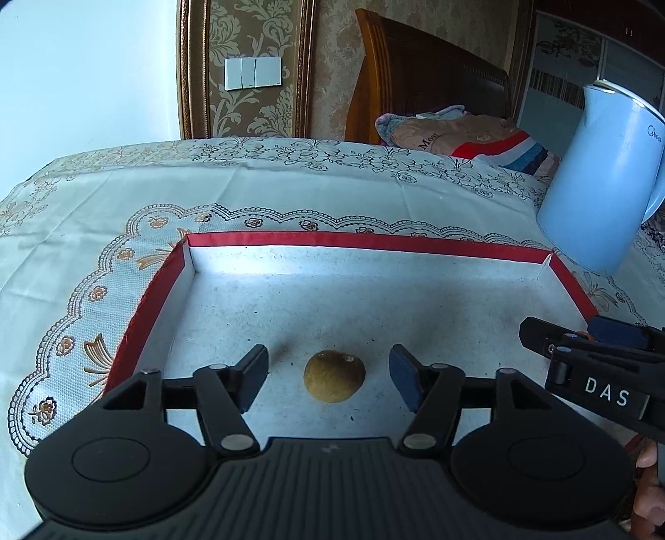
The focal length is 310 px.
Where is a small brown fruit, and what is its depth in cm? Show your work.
Pixel: (335, 376)
Opposite edges: (304, 369), (362, 385)
Size in pixels = sqrt((362 - 304)^2 + (385 - 369)^2) = 60 px
True size: about 3.0 cm
Distance = focal length * true size / size in pixels = 310 * 3.0 / 60 = 15.5 cm
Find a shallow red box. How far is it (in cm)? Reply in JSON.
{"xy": [366, 241], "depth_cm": 22.0}
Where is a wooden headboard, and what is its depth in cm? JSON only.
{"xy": [428, 87], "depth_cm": 112.6}
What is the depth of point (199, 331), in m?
0.182
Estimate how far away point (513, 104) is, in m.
2.163
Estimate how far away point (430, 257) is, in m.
0.228
